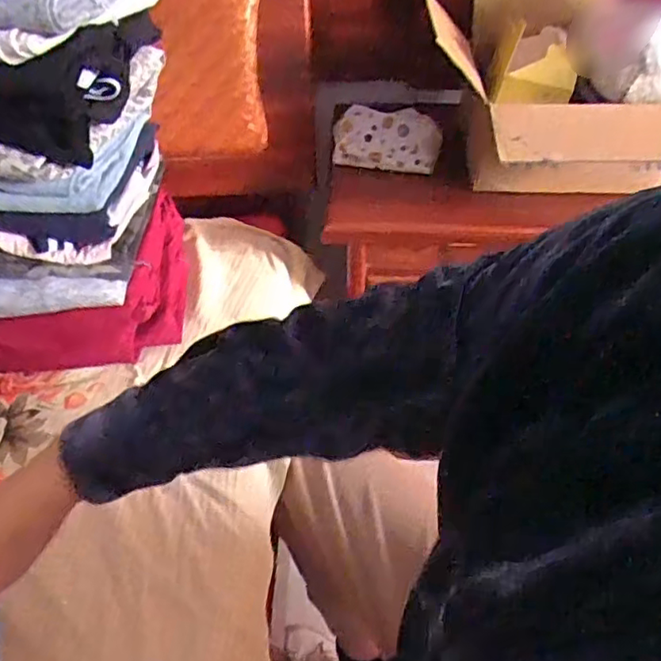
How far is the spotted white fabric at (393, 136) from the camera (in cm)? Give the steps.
Opposite edges: (332, 134), (441, 143)
True size ≈ 12.9 cm
Apparent size = √((441 − 332)² + (143 − 134)²) = 109 px
Focal length ≈ 610 px
Depth = focal length × true size ÷ apparent size = 610 × 12.9 ÷ 109 = 72.2 cm
